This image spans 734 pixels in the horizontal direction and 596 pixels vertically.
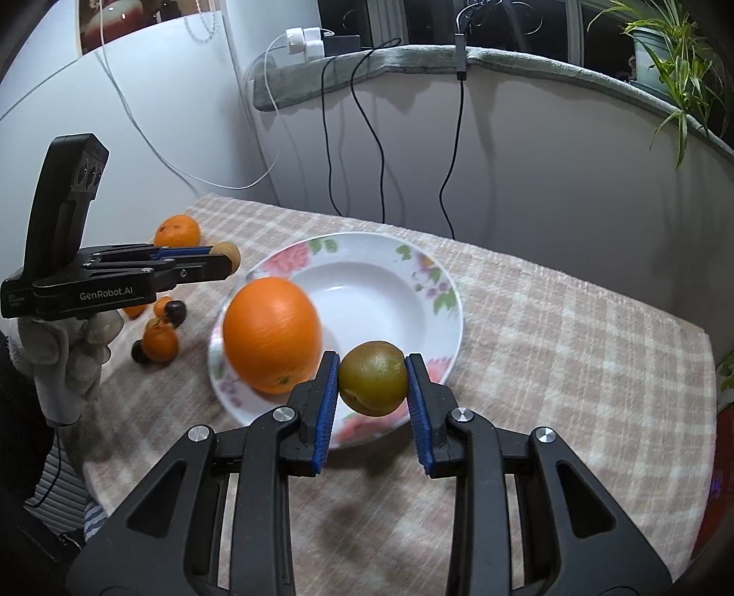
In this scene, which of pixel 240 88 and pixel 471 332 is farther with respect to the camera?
pixel 240 88

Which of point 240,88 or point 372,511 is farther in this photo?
point 240,88

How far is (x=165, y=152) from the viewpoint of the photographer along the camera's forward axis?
370 mm

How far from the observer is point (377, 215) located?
0.540 metres

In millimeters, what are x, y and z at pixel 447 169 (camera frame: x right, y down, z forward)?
(122, -186, 397)

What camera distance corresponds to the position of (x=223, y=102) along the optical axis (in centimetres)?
42.8

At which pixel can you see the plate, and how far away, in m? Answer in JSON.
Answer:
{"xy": [367, 248], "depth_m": 0.237}

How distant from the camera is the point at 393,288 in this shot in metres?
0.219

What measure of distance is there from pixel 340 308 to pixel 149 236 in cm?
43.6

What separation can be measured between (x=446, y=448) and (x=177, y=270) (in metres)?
0.171

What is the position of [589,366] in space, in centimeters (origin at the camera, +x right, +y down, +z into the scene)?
(16.5, 5.8, 15.9)

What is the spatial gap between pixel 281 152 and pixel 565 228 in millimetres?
561

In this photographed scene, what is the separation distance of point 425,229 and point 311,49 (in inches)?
15.32

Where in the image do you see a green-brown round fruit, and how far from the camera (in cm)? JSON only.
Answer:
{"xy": [374, 378], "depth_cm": 10.4}

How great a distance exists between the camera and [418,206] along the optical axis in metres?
0.476

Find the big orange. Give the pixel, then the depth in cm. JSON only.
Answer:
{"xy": [271, 335], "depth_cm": 14.3}

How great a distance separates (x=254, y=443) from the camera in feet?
0.203

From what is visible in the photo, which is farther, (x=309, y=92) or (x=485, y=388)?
(x=309, y=92)

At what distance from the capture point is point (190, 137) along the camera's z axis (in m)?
0.403

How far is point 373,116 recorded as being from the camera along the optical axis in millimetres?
390
